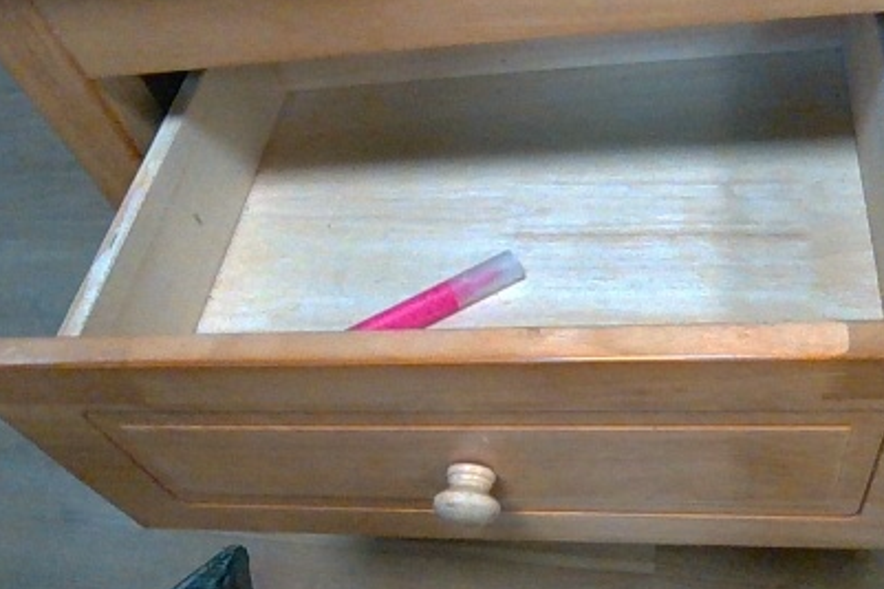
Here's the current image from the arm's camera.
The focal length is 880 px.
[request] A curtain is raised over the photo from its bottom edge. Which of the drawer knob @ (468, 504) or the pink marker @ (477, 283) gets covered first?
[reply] The drawer knob.
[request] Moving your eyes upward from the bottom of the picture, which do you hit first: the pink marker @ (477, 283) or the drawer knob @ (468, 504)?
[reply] The drawer knob.
